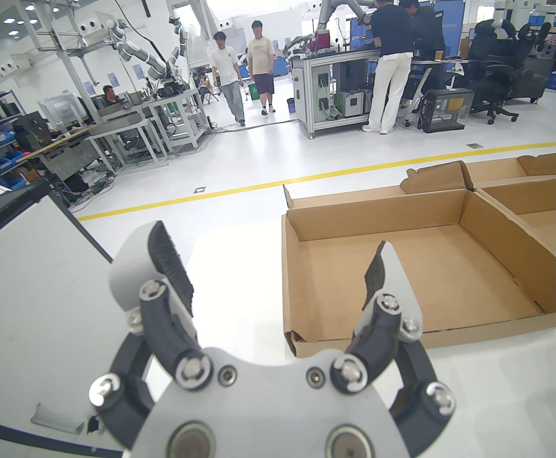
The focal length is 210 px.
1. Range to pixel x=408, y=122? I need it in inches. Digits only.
107
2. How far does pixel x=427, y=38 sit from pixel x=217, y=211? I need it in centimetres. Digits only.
305
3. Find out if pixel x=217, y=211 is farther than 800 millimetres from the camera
yes
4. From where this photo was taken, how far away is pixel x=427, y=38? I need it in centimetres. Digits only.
212
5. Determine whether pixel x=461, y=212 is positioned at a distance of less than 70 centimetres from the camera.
yes
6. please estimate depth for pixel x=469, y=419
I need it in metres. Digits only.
0.17
